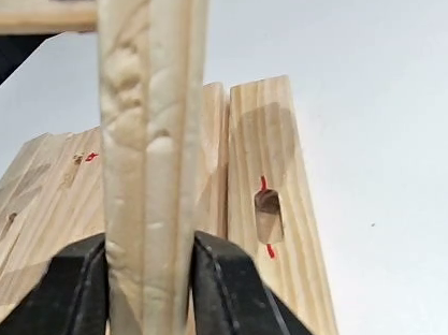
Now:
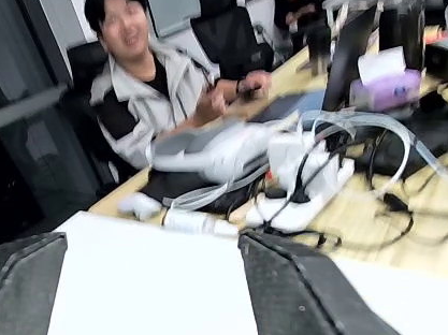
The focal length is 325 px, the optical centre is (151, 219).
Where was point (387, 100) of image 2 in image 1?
out of view
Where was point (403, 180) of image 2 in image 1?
out of view
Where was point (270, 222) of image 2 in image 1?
out of view
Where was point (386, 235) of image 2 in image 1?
out of view
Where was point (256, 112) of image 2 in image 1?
out of view
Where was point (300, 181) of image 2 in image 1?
out of view
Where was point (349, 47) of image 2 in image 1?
out of view
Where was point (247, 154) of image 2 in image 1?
out of view
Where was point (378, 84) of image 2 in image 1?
out of view
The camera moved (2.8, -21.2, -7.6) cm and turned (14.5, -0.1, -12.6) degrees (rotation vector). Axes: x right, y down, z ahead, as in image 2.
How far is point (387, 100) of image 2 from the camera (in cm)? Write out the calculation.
Same point in image 1: out of view, so can't triangulate
Estimated depth: about 78.9 cm
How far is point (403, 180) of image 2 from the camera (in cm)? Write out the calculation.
Same point in image 1: out of view, so can't triangulate
Estimated depth: about 54.9 cm
